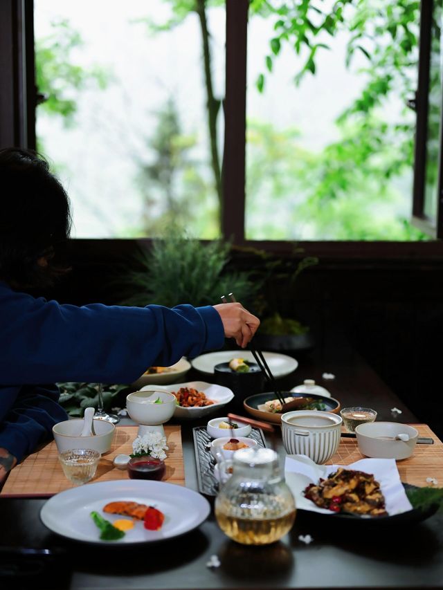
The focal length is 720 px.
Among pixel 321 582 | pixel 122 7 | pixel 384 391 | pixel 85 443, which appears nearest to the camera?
pixel 321 582

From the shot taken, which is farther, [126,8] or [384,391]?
[126,8]

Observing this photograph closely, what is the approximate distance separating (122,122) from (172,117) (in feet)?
1.38

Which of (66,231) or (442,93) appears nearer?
(66,231)

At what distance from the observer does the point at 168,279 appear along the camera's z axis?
265cm

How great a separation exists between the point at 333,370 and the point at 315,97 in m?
4.09

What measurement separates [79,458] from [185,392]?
1.66 ft

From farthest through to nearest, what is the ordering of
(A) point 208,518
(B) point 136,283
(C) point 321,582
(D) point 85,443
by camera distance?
(B) point 136,283 > (D) point 85,443 > (A) point 208,518 > (C) point 321,582

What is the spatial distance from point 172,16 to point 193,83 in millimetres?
524

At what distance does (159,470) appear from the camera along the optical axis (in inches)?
52.2

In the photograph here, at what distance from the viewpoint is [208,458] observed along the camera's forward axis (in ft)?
4.76

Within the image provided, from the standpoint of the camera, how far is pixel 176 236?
2842 millimetres

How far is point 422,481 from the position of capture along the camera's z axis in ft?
4.47

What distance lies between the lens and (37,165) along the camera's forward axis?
1.46m

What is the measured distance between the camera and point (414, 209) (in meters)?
3.33

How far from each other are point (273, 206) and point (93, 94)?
181cm

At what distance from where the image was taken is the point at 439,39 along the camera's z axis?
9.93 ft

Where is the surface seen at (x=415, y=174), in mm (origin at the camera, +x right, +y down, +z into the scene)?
(885, -549, 3303)

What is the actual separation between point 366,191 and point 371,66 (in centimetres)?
159

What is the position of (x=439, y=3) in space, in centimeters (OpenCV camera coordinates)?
(91, -122, 304)

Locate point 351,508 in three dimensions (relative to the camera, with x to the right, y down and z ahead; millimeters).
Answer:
(209, 342, 1161)

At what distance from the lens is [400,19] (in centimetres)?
351

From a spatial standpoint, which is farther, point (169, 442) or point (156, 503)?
point (169, 442)
